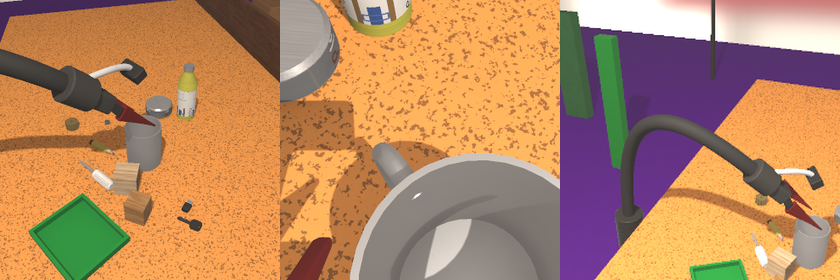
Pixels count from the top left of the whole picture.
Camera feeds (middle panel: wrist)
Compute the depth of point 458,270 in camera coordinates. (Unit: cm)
23.5
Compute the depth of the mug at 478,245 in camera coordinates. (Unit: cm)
24.0
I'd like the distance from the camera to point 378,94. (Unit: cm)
29.3
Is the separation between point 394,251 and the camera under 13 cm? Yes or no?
no
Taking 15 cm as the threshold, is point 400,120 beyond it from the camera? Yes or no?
yes
